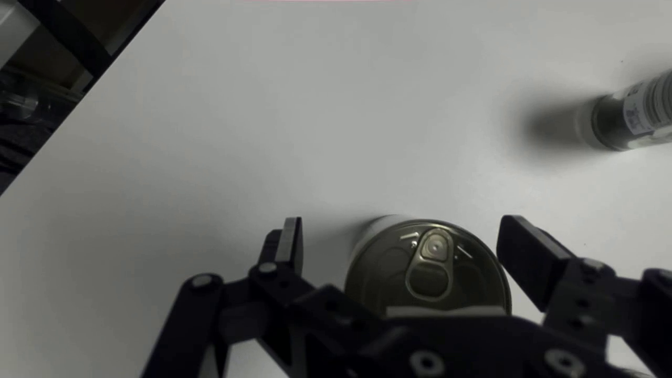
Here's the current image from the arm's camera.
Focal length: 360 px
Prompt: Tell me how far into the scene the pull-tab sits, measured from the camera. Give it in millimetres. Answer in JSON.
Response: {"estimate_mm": 163}

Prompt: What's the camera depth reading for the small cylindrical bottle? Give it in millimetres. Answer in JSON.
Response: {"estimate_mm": 225}

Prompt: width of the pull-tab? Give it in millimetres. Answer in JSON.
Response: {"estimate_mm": 19}

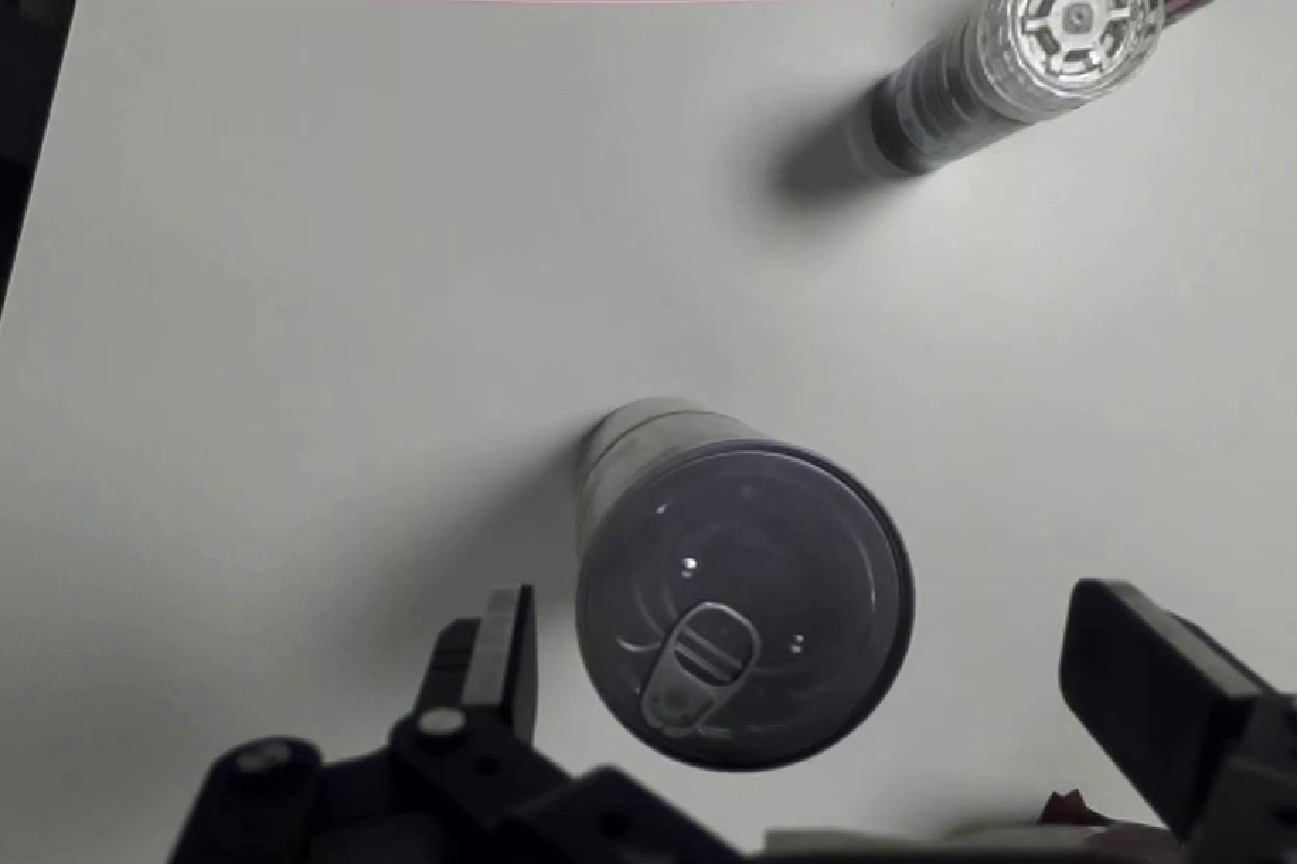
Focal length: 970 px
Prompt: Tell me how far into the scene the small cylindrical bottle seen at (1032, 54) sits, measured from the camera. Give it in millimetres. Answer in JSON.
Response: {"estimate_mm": 278}

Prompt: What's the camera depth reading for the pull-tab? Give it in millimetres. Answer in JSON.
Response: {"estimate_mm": 214}

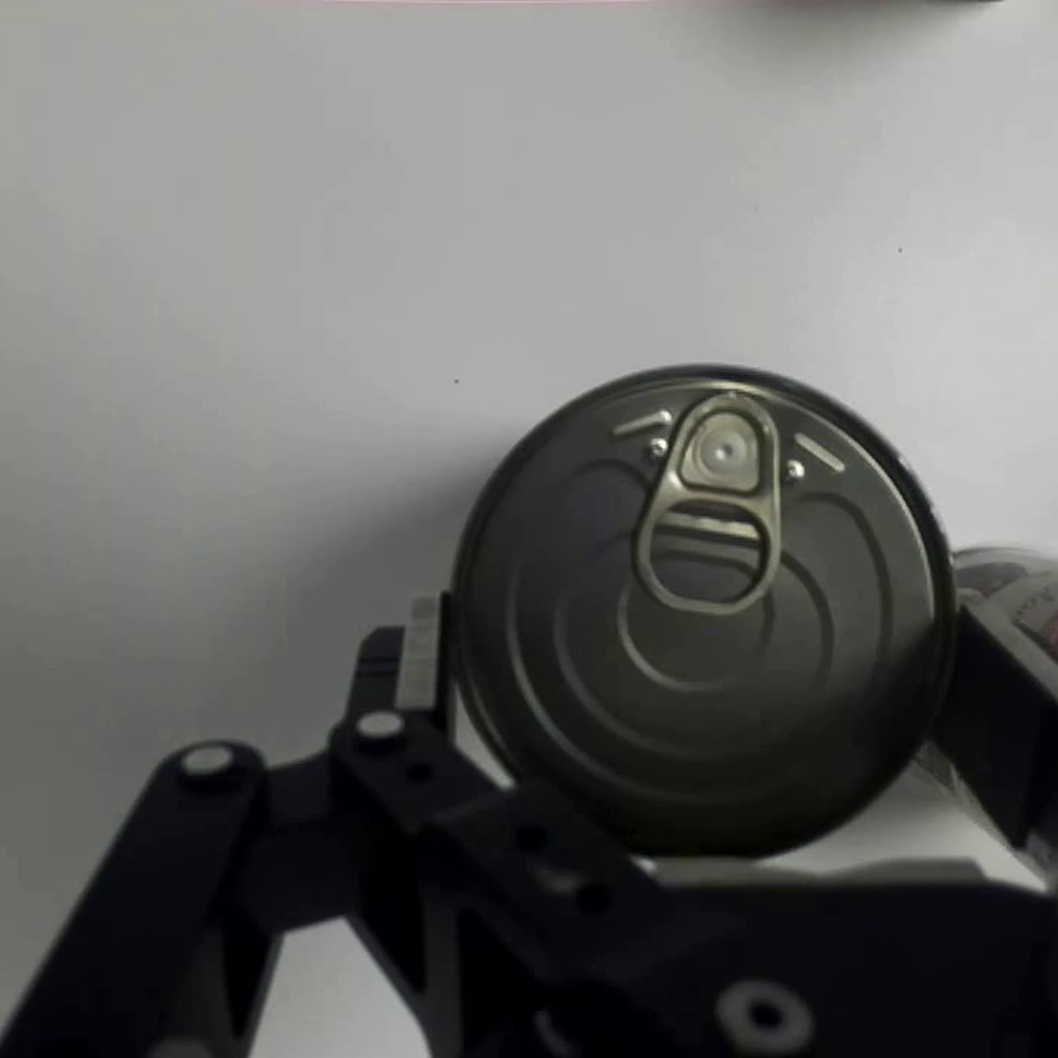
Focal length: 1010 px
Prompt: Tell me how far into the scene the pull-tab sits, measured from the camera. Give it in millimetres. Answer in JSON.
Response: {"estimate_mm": 148}

